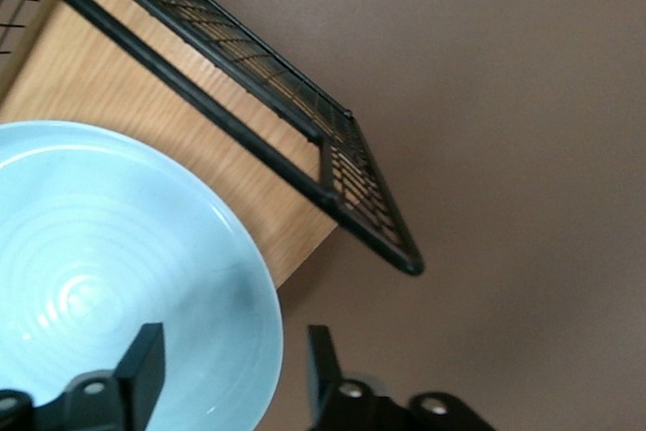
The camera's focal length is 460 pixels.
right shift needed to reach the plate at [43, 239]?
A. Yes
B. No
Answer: B. No
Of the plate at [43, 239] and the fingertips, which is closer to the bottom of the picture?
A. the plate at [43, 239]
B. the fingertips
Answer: B. the fingertips
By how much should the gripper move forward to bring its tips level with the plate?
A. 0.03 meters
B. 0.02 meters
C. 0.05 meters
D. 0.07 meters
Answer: C. 0.05 meters
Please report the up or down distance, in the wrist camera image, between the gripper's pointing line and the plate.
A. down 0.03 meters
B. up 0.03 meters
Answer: B. up 0.03 meters
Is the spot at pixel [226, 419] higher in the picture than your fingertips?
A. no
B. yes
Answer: A. no
